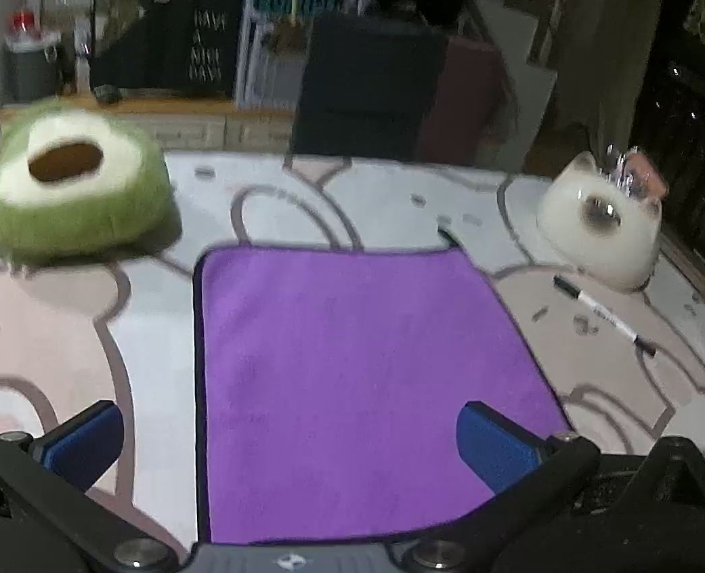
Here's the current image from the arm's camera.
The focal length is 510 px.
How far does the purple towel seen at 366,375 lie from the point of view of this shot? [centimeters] ~37.4 centimeters
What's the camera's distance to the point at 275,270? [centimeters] ~44.2 centimeters
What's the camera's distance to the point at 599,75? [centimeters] ~273.2 centimeters
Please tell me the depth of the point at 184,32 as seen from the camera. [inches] ~69.9 inches
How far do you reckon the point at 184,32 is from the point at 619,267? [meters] ~1.860 meters
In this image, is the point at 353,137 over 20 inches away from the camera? Yes
